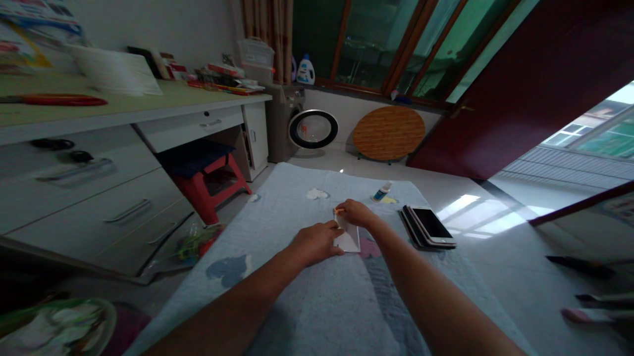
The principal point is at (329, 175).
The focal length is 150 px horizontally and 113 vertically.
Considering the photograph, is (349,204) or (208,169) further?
(208,169)

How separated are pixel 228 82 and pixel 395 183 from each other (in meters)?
1.091

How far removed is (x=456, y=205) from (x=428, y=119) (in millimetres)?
2168

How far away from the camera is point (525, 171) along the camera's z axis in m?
3.006

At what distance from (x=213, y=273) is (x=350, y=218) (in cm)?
29.1

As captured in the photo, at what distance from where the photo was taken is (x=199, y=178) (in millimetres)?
702

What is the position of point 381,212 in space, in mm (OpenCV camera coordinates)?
(168, 161, 500)

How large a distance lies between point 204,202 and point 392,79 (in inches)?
83.34

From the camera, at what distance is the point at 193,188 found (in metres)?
0.688

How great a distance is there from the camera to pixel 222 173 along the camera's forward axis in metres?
1.220

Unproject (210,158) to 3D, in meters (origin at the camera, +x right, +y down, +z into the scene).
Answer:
(-0.555, -0.106, 0.712)

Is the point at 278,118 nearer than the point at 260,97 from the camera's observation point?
No

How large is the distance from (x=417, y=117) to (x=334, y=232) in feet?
6.416

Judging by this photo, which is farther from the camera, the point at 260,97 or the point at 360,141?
the point at 360,141

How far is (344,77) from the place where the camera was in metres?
2.337

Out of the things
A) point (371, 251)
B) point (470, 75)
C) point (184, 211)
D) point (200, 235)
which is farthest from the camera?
point (470, 75)

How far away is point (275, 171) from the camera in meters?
0.590

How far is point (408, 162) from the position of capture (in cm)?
221.7

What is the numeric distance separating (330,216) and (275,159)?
1250 millimetres

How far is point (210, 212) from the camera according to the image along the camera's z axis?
858mm

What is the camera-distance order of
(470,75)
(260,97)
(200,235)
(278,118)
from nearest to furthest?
1. (200,235)
2. (260,97)
3. (278,118)
4. (470,75)

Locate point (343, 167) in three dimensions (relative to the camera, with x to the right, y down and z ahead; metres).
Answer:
(0.180, -0.152, 2.054)

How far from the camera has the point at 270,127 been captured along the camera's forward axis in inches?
49.06
